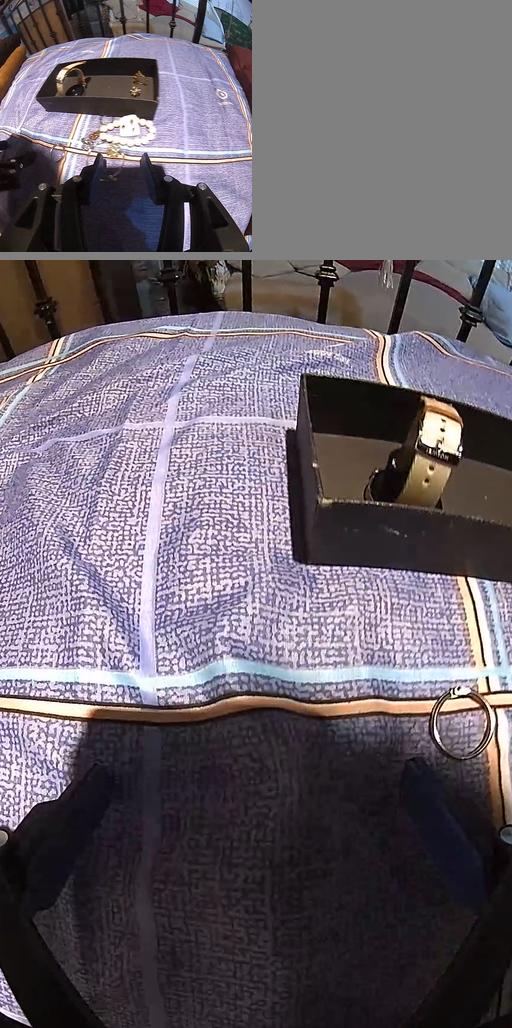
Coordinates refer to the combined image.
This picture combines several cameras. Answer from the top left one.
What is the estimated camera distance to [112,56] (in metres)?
0.25

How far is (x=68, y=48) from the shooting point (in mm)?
302

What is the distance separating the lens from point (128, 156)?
14.7 cm

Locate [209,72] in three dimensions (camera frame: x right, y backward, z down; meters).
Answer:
(0.192, -0.201, -0.120)

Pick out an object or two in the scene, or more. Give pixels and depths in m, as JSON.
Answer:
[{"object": "loose jewelry", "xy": [128, 132], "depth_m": 0.161}, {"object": "black tray", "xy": [100, 107], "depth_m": 0.162}]

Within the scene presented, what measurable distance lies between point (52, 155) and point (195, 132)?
0.21 metres

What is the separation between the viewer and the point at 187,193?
2.49 inches

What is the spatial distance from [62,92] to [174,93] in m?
0.19

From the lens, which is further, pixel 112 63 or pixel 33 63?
pixel 33 63

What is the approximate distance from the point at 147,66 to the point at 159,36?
223 millimetres

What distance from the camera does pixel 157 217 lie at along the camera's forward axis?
103 mm

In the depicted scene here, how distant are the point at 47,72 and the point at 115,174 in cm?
30.8

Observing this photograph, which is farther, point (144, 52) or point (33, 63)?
point (33, 63)

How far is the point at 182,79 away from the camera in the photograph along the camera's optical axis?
0.20m

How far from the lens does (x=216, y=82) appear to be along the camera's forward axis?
18.6 centimetres

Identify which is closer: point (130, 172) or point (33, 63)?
point (130, 172)

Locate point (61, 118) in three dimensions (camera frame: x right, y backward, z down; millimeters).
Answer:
(-110, -181, -13)

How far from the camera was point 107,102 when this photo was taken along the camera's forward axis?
0.489 ft
